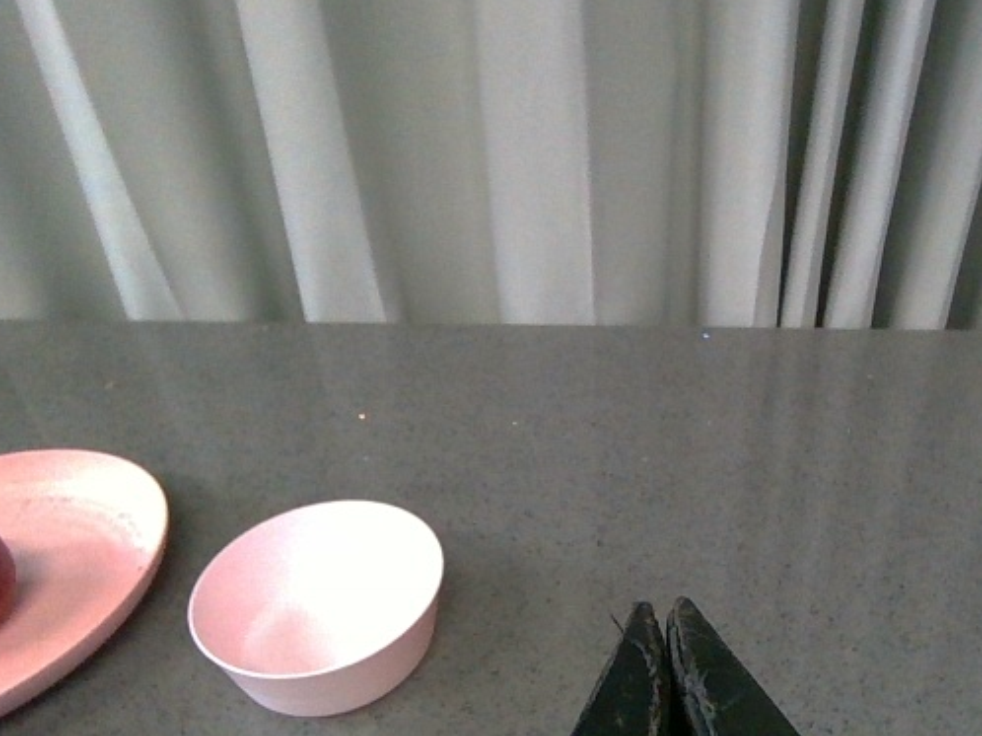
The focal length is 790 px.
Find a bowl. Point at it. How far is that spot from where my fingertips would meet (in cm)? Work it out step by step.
Where the fingertips would meet: pixel (661, 622), depth ~ 10.0 cm
Bowl: pixel (320, 606), depth ~ 42.5 cm
Ahead = object depth - fingertip depth = 42.5 - 10.0 = 32.5 cm
Right of the fingertips ~ -16.0 cm
Down from the fingertips ~ 6.5 cm
Total distance = sqrt(ahead**2 + right**2 + down**2) = sqrt(32.5**2 + (-16.0)**2 + 6.5**2) = 36.8 cm
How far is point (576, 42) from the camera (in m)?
0.586
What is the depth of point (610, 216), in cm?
67.3
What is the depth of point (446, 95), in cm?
65.2
